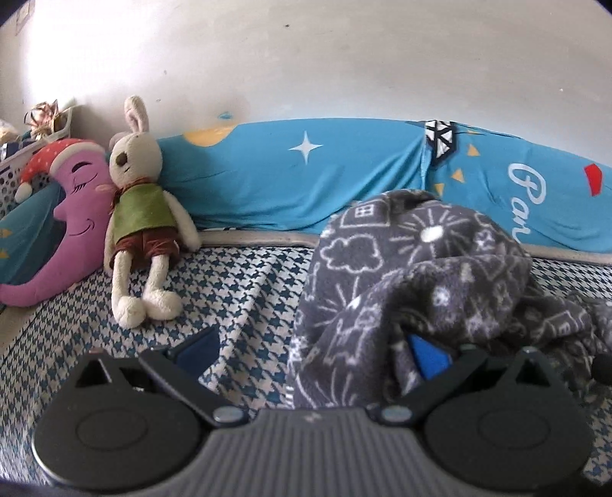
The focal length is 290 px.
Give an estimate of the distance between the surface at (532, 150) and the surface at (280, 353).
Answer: About 0.482 m.
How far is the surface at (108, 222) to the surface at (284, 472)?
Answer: About 0.508 m.
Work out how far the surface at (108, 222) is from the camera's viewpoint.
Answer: About 0.398 m.
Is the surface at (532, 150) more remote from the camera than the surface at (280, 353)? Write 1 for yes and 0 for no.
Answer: 1
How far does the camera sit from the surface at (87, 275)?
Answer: About 0.391 m.
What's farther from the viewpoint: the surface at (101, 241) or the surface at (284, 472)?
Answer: The surface at (101, 241).
